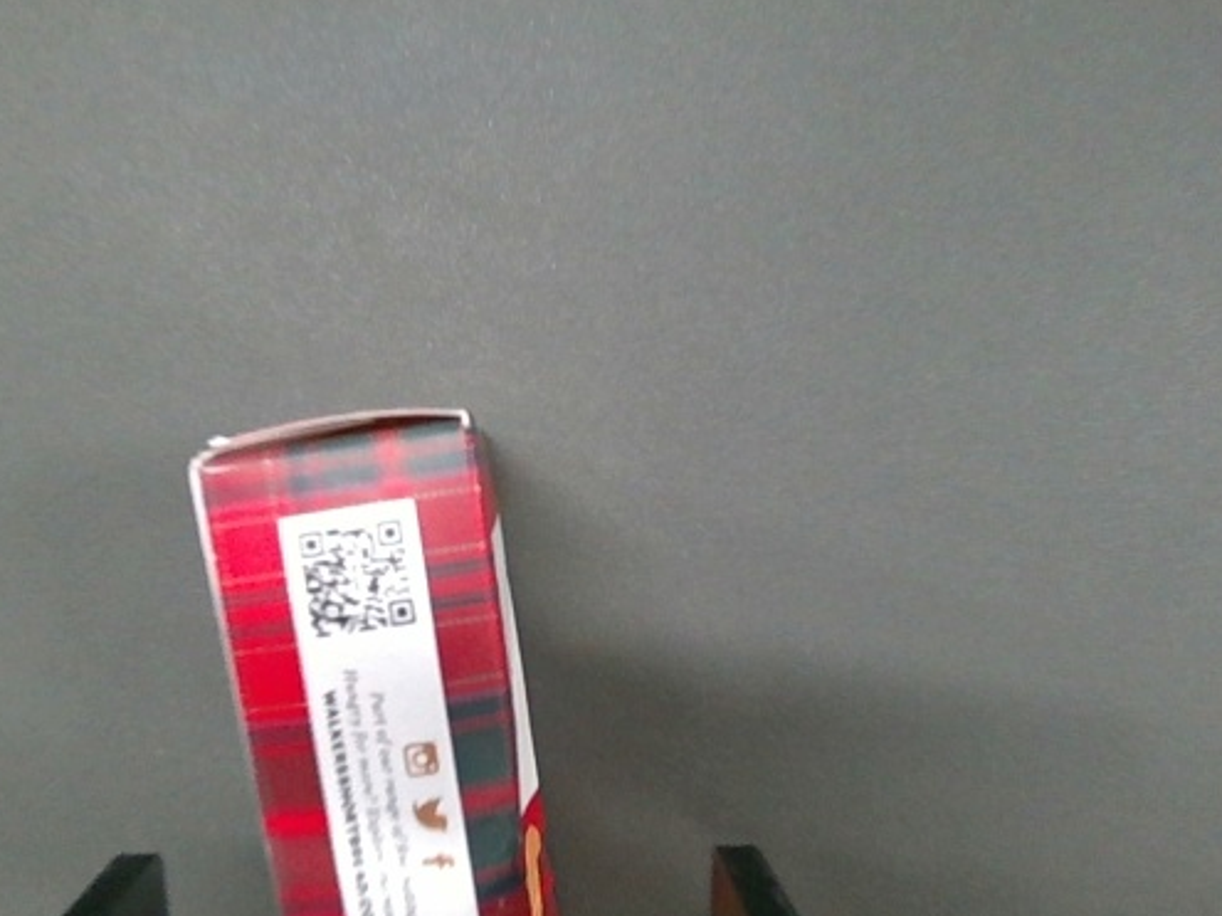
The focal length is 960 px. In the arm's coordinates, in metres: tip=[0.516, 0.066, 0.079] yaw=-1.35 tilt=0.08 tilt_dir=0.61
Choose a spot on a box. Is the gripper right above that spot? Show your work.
Box: pixel (376, 690)
Where the gripper would land: (432, 857)
Error right in the picture ≈ -0.004 m
Error up in the picture ≈ 0.035 m
Picture right, in the arm's axes = (cos(yaw), sin(yaw)) = (cos(-1.35), sin(-1.35)) = (0.219, -0.976)
Picture up, in the arm's axes = (-sin(yaw), cos(yaw)) = (0.976, 0.219)
Move = error right * picture right + error up * picture up = -0.004 * (0.219, -0.976) + 0.035 * (0.976, 0.219) = (0.033, 0.012) m
New position = tip + move = (0.516, 0.066) + (0.033, 0.012) = (0.549, 0.078) m
Distance to move = sqrt(0.033^2 + 0.012^2) = 0.035 m
Lined up (within 0.02 m)? 0.035 >= 0.02, so no
